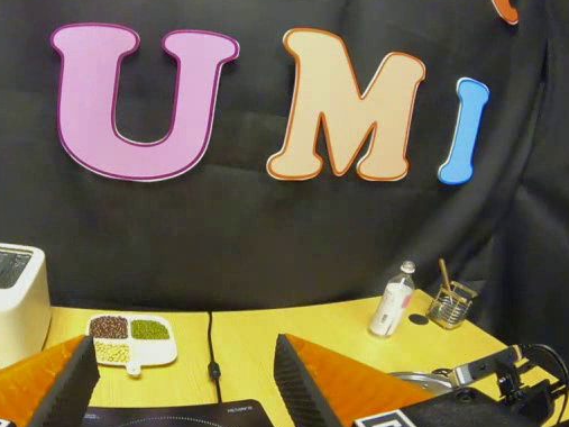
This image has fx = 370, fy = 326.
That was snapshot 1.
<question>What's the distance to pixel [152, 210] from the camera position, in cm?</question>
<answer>about 60.6 centimetres</answer>
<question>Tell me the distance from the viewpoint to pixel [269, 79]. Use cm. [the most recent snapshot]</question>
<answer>about 57.9 centimetres</answer>
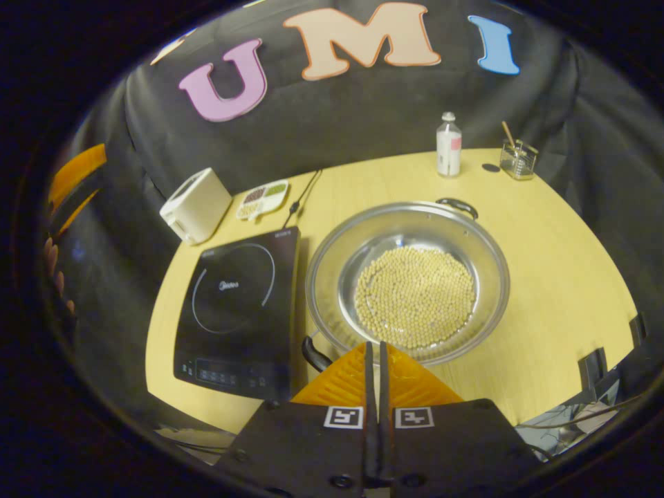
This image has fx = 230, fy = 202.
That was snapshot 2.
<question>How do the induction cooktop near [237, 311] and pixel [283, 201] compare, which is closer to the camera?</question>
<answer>the induction cooktop near [237, 311]</answer>
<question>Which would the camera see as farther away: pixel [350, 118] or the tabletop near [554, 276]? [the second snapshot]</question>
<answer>pixel [350, 118]</answer>
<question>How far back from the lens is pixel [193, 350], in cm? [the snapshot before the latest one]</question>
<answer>about 58.4 centimetres</answer>
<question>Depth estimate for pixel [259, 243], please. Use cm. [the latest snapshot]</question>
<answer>about 42.6 centimetres</answer>
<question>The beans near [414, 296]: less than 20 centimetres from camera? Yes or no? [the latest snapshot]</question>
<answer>no</answer>
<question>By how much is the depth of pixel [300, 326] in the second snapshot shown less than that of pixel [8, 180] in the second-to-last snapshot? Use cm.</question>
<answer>16.2 centimetres</answer>
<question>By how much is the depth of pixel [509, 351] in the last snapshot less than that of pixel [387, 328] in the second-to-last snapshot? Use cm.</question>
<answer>50.8 centimetres</answer>
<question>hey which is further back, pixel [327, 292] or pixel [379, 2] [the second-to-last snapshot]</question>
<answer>pixel [327, 292]</answer>
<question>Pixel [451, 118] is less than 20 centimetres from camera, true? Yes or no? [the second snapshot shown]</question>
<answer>no</answer>
